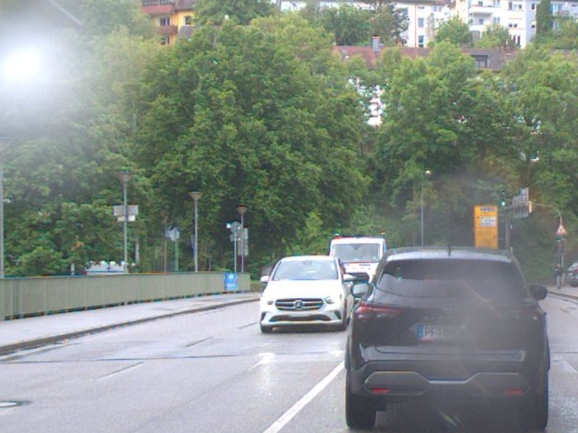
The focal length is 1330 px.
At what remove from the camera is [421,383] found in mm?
10893

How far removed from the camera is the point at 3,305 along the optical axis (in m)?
33.8

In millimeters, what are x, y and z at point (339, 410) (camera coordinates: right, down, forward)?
(502, 1852, 13351)

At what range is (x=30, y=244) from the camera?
6625cm

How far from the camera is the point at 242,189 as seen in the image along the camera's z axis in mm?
80749

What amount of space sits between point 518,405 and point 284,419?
2581 millimetres

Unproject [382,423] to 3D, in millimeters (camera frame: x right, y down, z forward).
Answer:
(803, 1709, 11471)

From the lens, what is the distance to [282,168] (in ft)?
264

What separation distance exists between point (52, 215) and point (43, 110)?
6.49 m

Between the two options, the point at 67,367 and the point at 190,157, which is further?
the point at 190,157

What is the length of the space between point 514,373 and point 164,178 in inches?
2696

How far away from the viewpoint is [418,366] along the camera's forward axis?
35.9 ft

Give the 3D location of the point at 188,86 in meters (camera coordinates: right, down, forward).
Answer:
(-5.94, -7.41, 81.99)

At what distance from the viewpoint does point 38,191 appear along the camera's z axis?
74162 millimetres

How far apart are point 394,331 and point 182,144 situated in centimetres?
6941

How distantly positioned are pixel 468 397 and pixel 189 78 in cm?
7131

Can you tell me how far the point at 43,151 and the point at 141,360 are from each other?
46.7m

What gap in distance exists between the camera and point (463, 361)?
10.9 m

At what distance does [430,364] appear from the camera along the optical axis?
10.9 metres
